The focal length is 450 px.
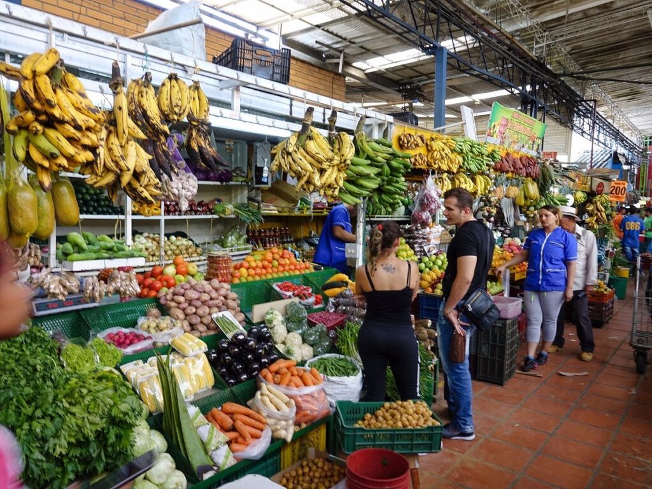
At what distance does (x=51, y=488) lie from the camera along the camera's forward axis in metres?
1.82

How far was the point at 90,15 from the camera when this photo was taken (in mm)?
6523

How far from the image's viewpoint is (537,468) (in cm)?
336

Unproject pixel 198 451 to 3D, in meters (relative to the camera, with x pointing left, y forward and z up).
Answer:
(0.70, 2.49, -1.13)

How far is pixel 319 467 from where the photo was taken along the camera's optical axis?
2793 millimetres

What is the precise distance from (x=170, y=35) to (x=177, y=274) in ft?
7.07

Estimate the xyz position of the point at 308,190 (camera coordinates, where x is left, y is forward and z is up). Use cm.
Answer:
(15, 387, 46)

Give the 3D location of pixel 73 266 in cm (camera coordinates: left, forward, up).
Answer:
(172, 309, -15)

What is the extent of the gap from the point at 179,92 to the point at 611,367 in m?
5.80

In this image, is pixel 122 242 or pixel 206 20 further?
pixel 206 20

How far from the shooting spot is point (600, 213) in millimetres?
13062

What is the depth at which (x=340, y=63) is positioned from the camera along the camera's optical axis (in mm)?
9773

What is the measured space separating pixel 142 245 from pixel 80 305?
297cm

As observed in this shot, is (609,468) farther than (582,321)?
No

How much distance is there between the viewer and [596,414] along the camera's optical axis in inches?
168

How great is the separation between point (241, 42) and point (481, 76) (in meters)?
7.05

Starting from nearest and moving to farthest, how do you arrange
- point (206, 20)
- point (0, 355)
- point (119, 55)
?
point (0, 355) → point (119, 55) → point (206, 20)

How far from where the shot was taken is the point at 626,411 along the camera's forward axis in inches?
172

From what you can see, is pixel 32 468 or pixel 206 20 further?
pixel 206 20

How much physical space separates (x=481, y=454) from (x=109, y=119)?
348 cm

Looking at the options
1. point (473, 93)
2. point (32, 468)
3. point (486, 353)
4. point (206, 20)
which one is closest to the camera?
point (32, 468)

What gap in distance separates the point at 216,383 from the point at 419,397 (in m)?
1.56

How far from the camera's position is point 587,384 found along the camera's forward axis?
502cm
